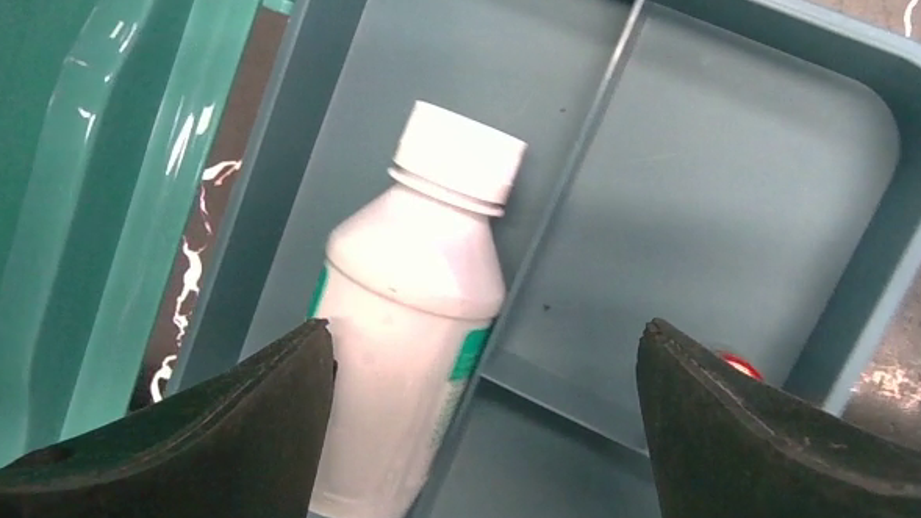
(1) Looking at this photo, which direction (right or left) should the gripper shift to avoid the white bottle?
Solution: right
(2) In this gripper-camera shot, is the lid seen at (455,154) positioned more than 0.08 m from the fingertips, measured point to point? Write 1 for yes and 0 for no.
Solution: 0
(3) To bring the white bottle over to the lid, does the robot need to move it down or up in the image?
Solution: up
